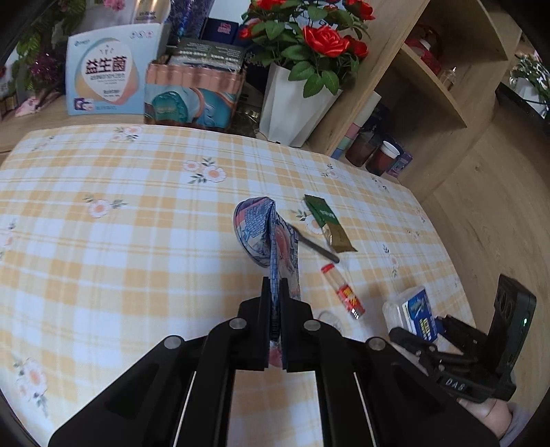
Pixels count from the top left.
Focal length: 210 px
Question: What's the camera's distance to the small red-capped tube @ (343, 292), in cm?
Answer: Roughly 25.7 cm from the viewpoint.

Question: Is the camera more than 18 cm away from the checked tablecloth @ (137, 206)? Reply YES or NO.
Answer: YES

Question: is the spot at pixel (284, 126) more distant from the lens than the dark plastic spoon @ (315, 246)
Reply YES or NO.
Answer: YES

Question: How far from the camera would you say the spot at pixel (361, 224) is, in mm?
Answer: I'd estimate 377 mm.

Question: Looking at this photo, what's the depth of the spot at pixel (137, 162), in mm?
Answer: Roughly 264 mm.

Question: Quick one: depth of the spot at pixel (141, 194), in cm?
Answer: Maybe 23.7 cm.

